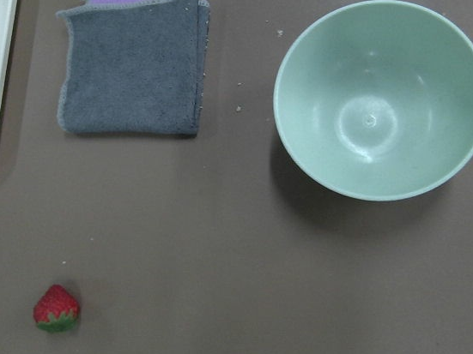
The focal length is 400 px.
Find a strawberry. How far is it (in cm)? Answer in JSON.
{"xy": [57, 309], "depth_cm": 30.5}
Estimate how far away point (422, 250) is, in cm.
29.2
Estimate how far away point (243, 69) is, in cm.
33.4
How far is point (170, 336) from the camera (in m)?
0.314
